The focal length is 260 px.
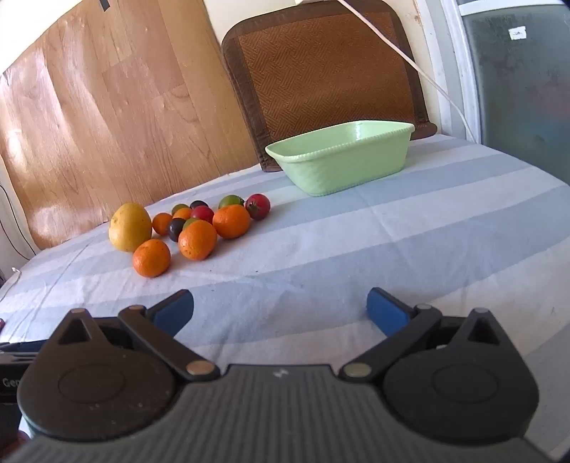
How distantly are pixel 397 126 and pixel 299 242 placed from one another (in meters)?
0.22

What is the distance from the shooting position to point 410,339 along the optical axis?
66mm

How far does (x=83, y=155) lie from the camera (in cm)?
51.5

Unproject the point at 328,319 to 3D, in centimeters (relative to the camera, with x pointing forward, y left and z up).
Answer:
(15.0, -3.0, -5.4)

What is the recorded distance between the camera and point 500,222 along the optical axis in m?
0.16

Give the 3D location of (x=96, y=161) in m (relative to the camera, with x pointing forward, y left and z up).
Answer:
(0.527, 0.445, 0.164)

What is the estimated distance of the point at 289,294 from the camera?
7.00 inches

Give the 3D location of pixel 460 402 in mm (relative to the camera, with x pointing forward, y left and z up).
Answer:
(37, -39, -37)

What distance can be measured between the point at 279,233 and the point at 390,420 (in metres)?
0.22

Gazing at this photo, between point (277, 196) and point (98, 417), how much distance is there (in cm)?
31.9

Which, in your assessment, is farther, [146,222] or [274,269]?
[146,222]

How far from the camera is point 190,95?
0.48 meters

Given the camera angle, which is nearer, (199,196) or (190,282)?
(190,282)

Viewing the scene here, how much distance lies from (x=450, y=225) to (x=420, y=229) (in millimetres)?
27

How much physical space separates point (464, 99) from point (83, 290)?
2.430 ft

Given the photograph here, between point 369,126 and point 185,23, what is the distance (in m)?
0.42

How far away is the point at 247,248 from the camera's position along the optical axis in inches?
9.67

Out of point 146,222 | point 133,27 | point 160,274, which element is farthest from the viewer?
point 133,27

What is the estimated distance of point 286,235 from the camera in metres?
0.25

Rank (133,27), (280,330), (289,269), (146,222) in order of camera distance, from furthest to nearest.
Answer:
1. (133,27)
2. (146,222)
3. (289,269)
4. (280,330)

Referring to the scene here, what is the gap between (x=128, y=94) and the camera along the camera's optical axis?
1.513ft

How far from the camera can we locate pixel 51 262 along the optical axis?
0.43 m

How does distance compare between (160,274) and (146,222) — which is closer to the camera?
(160,274)
